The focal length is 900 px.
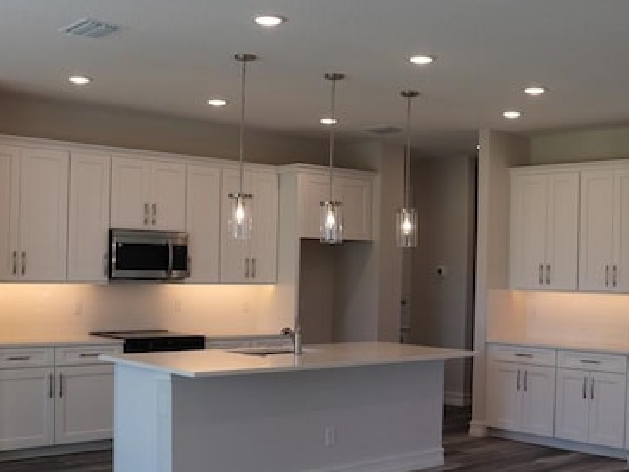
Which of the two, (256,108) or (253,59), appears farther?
(256,108)

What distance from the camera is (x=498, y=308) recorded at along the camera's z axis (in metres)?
8.00

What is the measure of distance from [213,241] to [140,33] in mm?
3062

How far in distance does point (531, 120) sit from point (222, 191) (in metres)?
2.72

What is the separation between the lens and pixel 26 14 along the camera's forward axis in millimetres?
4762

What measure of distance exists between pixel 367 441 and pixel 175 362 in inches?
63.6

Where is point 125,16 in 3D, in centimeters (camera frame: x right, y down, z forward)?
(-97, -112, 474)

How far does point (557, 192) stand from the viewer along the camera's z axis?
7.75 m

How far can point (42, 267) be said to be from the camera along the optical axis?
6966 millimetres

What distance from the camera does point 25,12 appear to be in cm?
473

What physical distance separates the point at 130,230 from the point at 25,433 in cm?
179

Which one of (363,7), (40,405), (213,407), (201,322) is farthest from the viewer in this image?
(201,322)

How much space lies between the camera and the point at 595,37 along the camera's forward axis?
189 inches

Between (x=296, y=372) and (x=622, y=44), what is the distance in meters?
2.78

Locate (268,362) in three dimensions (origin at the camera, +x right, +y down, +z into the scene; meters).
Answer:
(-0.28, 0.77, 5.44)

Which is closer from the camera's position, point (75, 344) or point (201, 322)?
point (75, 344)

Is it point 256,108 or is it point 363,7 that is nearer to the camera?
point 363,7

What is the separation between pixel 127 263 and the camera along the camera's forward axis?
7309 mm

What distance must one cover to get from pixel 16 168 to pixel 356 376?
2.98 metres

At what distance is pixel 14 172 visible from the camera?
6.83 meters

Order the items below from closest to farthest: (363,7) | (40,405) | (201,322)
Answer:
(363,7), (40,405), (201,322)

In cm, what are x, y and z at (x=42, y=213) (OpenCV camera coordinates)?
(-207, -17, 697)

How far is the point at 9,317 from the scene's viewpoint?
23.4ft
